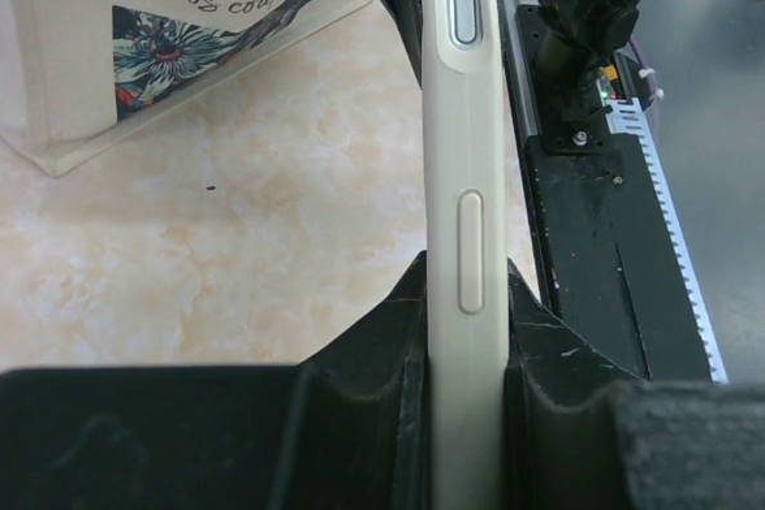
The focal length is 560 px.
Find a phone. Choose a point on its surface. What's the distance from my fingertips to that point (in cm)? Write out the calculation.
Where the fingertips would meet: pixel (464, 271), depth ≈ 14.9 cm
Phone: pixel (461, 34), depth ≈ 8.8 cm
Ahead = object depth - fingertip depth = 8.8 - 14.9 = -6.1 cm
Right of the fingertips ≈ -0.1 cm
Down from the fingertips ≈ -4.5 cm
Straight-line distance = √(ahead² + right² + down²) = √((-6.1)² + (-0.1)² + (-4.5)²) = 7.6 cm
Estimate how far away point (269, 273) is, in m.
0.416
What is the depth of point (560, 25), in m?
0.493
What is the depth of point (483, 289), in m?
0.084
